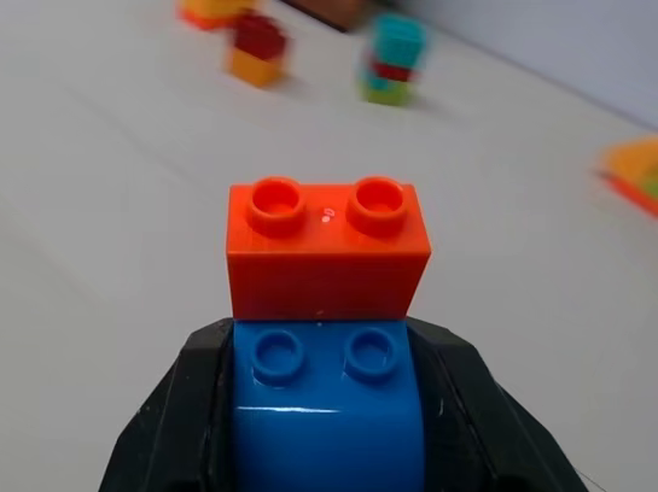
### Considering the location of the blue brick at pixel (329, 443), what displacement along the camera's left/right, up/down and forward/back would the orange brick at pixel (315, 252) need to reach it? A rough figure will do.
Right by 2 mm, down by 29 mm and back by 2 mm

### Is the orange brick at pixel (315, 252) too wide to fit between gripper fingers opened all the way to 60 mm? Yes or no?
No

